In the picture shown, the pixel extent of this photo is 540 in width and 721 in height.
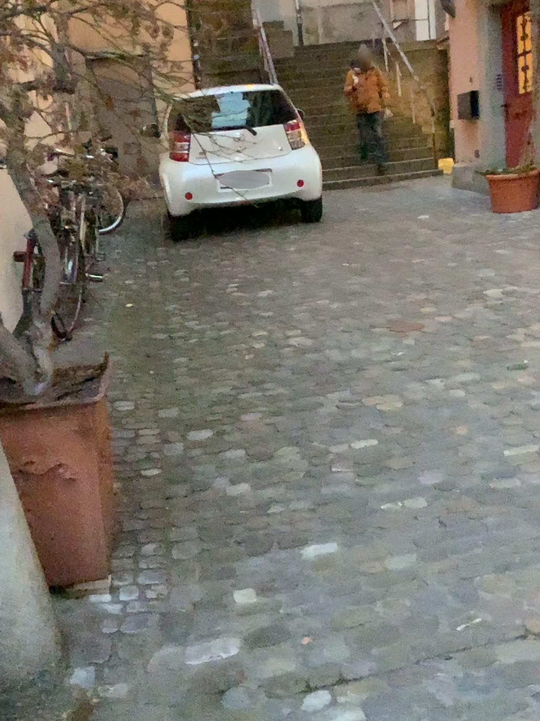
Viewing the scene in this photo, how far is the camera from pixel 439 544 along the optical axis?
2.46 meters

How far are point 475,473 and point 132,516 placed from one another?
1200mm

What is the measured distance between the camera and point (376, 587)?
2.28m

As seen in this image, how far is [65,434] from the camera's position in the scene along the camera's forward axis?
2275mm

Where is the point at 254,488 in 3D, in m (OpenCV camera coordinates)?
(-0.06, 0.46, 3.00)

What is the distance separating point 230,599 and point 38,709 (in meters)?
0.63

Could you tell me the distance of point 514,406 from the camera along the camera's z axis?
3376mm

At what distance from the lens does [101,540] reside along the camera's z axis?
8.13ft

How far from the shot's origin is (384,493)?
2830 mm

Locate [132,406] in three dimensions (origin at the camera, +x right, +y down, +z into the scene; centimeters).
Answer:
(-65, 22, 396)

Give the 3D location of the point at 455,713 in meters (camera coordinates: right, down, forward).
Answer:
(0.40, 0.75, 1.75)

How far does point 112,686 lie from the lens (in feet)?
6.65

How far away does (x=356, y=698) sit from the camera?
72.8 inches

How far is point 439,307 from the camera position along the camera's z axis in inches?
195

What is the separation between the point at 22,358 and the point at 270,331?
2.63 meters
